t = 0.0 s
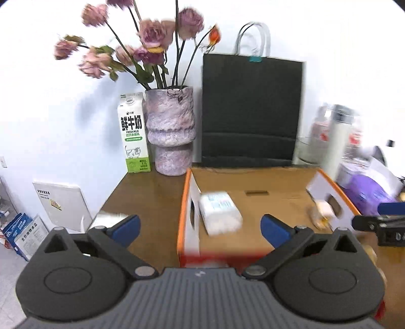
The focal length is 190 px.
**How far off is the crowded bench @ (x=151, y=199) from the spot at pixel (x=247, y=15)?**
From the spot at pixel (x=247, y=15) to the crowded bench @ (x=151, y=199) it is 56.6 centimeters.

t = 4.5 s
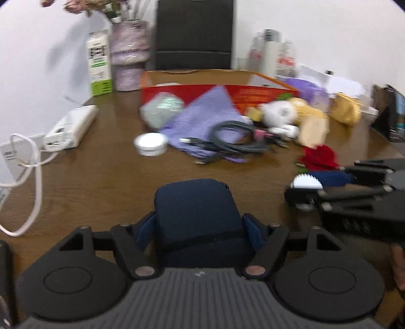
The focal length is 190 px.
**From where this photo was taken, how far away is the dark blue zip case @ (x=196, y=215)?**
Relative to the camera, the dark blue zip case @ (x=196, y=215) sits at a depth of 12.4 centimeters.

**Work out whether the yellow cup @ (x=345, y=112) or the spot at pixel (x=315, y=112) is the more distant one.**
Between the spot at pixel (x=315, y=112) and the yellow cup @ (x=345, y=112), the one that lies farther from the camera is the yellow cup @ (x=345, y=112).

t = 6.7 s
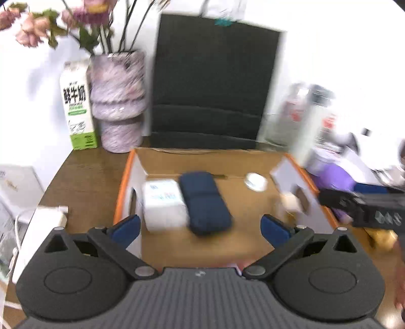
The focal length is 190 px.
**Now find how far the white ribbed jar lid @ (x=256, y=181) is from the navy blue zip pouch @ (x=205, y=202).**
Measured point to point, the navy blue zip pouch @ (x=205, y=202) and the white ribbed jar lid @ (x=256, y=181) are 13.9 centimeters apart.

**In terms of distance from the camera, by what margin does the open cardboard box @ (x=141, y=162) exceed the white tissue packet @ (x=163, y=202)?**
Compared with the white tissue packet @ (x=163, y=202), the open cardboard box @ (x=141, y=162) is farther from the lens by 7.0 centimeters.

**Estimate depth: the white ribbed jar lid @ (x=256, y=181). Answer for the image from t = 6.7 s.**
The camera sees the white ribbed jar lid @ (x=256, y=181) at a depth of 38.9 centimeters.

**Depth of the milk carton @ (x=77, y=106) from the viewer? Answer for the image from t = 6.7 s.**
The milk carton @ (x=77, y=106) is at a depth of 35.8 centimeters.

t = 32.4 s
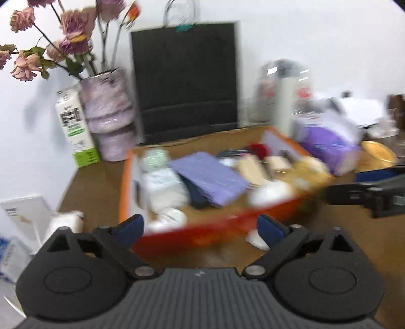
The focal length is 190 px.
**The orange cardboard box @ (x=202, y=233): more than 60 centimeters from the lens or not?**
no

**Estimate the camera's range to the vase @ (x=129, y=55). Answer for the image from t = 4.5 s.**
The scene depth at the vase @ (x=129, y=55) is 47.1 centimeters.

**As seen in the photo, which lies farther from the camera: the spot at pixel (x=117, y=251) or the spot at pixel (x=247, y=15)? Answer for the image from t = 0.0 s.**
Of the spot at pixel (x=117, y=251) and the spot at pixel (x=247, y=15), the one with the larger depth is the spot at pixel (x=247, y=15).

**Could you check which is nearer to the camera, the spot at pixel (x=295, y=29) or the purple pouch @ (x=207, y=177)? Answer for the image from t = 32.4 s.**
Between the spot at pixel (x=295, y=29) and the purple pouch @ (x=207, y=177), the lens is nearest to the purple pouch @ (x=207, y=177).

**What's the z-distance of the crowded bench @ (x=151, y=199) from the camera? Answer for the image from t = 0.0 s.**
The camera is separated from the crowded bench @ (x=151, y=199) by 43.6 centimeters.

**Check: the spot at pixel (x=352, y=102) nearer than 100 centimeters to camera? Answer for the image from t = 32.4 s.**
yes

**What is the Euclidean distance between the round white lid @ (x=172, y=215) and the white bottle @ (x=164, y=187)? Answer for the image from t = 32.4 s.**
The real-world distance between the round white lid @ (x=172, y=215) and the white bottle @ (x=164, y=187) is approximately 5.0 centimeters.

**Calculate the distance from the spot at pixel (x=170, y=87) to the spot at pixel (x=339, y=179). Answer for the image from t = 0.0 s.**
The Euclidean distance from the spot at pixel (x=170, y=87) to the spot at pixel (x=339, y=179) measures 54.1 centimeters.

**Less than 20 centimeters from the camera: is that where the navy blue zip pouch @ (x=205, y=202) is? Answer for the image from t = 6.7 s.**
no

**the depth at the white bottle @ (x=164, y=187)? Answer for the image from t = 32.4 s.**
From the lens, the white bottle @ (x=164, y=187) is about 32.0 centimeters away.

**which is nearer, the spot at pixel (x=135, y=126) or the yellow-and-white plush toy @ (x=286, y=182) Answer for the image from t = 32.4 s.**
Out of the spot at pixel (x=135, y=126) and the yellow-and-white plush toy @ (x=286, y=182), closest to the camera is the yellow-and-white plush toy @ (x=286, y=182).

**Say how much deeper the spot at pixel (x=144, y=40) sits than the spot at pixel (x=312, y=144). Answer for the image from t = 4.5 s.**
From the camera, the spot at pixel (x=144, y=40) is more distant than the spot at pixel (x=312, y=144) by 19.8 centimeters.

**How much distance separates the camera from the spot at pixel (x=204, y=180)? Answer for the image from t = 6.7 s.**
The range from the camera to the spot at pixel (x=204, y=180) is 35.3 centimeters.

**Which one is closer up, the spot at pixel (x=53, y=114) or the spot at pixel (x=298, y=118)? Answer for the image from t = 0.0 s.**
Out of the spot at pixel (x=53, y=114) and the spot at pixel (x=298, y=118), closest to the camera is the spot at pixel (x=298, y=118).

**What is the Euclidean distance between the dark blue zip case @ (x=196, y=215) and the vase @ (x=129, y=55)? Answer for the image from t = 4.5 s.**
distance from the dark blue zip case @ (x=196, y=215) to the vase @ (x=129, y=55) is roughly 55.5 centimeters

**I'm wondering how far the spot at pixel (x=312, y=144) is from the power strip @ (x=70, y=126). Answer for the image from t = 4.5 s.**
The segment joining the power strip @ (x=70, y=126) and the spot at pixel (x=312, y=144) has a length of 41.6 centimeters.

